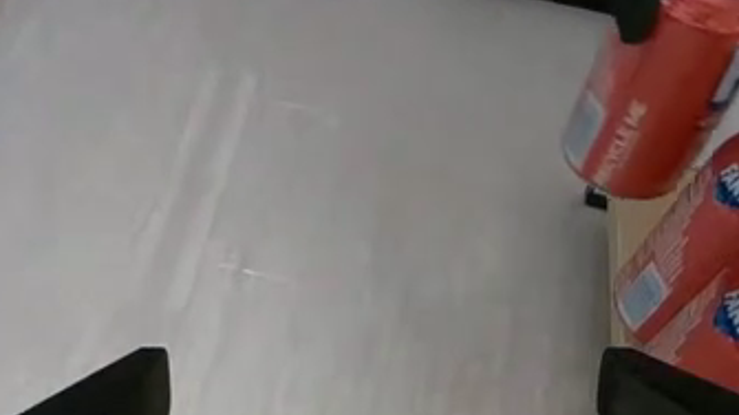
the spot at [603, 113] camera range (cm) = 35
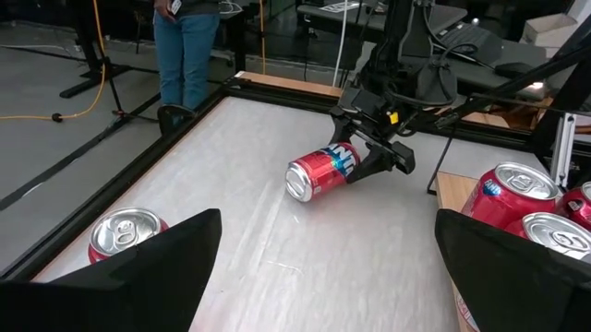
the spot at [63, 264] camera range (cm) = 35
